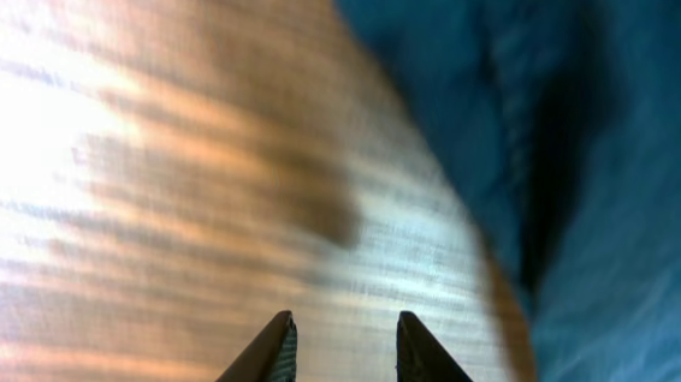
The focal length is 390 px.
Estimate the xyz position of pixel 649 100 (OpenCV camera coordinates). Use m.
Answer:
(0.078, -0.023, 0.096)

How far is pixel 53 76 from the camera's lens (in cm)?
6.6

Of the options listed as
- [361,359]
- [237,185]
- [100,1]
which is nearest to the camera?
[100,1]

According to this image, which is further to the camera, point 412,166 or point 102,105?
point 412,166

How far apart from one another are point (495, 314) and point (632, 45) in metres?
0.093

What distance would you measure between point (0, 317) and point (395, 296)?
9.7 centimetres

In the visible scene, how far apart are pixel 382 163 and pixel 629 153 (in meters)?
0.070

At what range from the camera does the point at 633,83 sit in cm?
9.3

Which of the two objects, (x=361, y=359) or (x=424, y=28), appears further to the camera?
(x=361, y=359)

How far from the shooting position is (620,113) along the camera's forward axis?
0.097m

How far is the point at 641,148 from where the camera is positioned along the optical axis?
10.3cm

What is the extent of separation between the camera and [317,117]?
0.082 m

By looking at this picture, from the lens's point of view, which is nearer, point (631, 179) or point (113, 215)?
point (113, 215)

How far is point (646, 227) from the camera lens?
119 millimetres

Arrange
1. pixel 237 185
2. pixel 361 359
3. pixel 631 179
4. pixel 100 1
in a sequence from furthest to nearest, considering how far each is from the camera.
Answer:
1. pixel 361 359
2. pixel 631 179
3. pixel 237 185
4. pixel 100 1

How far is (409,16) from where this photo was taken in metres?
0.074

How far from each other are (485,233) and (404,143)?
0.141 feet

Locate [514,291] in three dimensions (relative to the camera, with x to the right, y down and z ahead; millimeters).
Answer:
(59, 34, 131)

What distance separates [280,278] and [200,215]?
2.8 cm

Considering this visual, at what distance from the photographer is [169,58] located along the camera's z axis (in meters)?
0.069

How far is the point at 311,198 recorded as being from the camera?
9.2cm

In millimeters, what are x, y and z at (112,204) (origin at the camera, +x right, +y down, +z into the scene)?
(-47, 3, 81)

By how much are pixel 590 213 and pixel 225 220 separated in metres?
0.102
